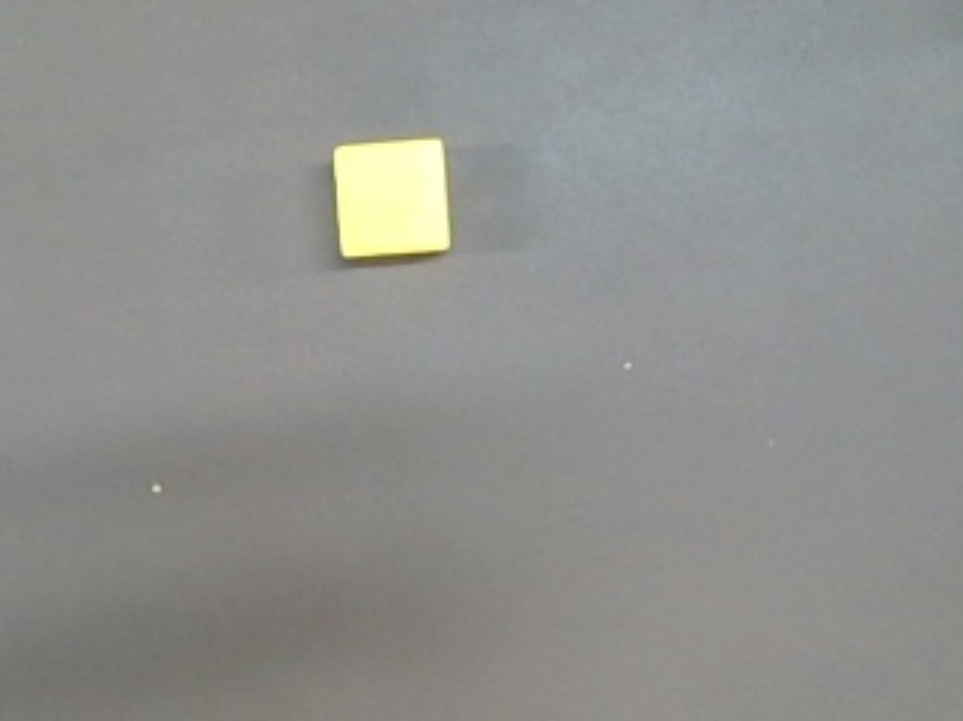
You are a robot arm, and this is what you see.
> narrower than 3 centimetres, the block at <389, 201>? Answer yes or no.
no
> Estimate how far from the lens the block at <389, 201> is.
0.520 metres
